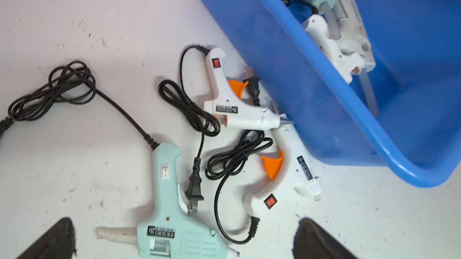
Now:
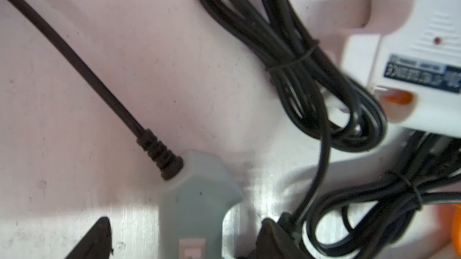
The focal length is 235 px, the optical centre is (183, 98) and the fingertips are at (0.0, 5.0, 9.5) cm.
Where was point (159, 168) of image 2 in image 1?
[150, 147]
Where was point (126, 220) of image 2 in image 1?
[138, 177]
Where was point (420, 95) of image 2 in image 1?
[227, 115]
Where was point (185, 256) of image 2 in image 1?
[162, 170]
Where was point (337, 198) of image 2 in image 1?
[218, 158]
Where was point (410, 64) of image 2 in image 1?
[222, 107]
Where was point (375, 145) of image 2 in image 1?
[218, 130]
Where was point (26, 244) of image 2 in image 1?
[96, 190]
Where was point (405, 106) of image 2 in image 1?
[225, 119]
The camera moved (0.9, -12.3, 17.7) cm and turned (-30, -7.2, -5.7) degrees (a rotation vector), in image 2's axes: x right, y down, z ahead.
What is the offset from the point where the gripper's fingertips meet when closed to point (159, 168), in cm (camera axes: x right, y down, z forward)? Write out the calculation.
Same point in image 1: (150, 147)
Lens distortion: small
With the camera's turn undone = (150, 147) rotated by (30, 7.2, 5.7) degrees = (181, 19)
Parallax in y = 19 − 168 = -149 px
Pixels from centre = 19 − 98 = -79 px
Depth = (focal length × move down − pixels from centre × move ahead) / parallax = (235 × (-12.3) − (-79) × 17.7) / (-149) = (-2890.5 − (-1398.3)) / (-149) = -1492.2 / (-149) = 10.0 cm
Right of the camera ≈ -1.0 cm
Down from the camera ≈ 2.8 cm
From the fingertips = (right, down, depth) − fingertips = (-1.0, 2.8, 10.0) − (0.0, 5.0, 9.5) = (-1.0, -2.2, 0.5) cm
Would the fingertips close on that exact spot? maybe
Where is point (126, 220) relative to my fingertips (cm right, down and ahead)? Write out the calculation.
Same point in image 1: (138, 177)
Lens distortion: small
With the camera's turn undone = (138, 177) rotated by (30, 7.2, 5.7) degrees = (168, 47)
Parallax in y = 47 − 220 = -173 px
Pixels from centre = 47 − 98 = -51 px
Depth = (focal length × move down − pixels from centre × move ahead) / parallax = (235 × (-12.3) − (-51) × 17.7) / (-173) = (-2890.5 − (-902.7)) / (-173) = -1987.8 / (-173) = 11.5 cm
Right of the camera ≈ -2.8 cm
Down from the camera ≈ 5.6 cm
From the fingertips = (right, down, depth) − fingertips = (-2.8, 5.6, 11.5) − (0.0, 5.0, 9.5) = (-2.8, 0.6, 2.0) cm
Would the fingertips close on that exact spot? no
